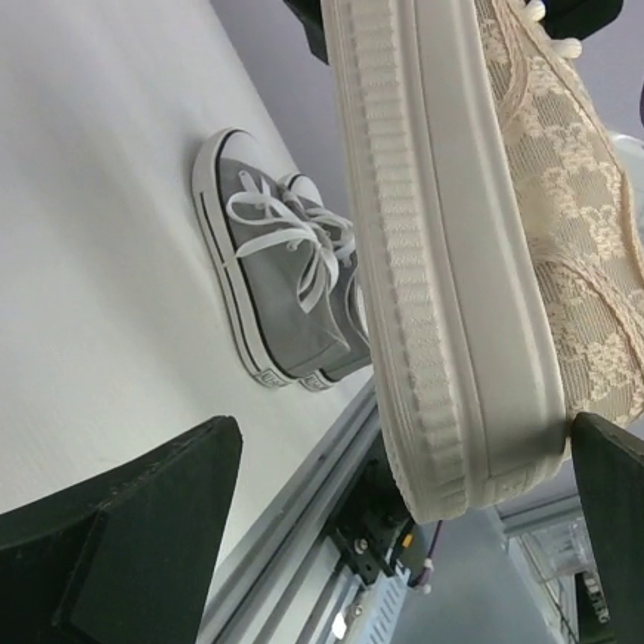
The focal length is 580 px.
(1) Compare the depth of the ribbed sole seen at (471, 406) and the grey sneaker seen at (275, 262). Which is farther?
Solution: grey sneaker
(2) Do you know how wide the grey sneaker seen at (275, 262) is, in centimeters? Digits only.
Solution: 9.9
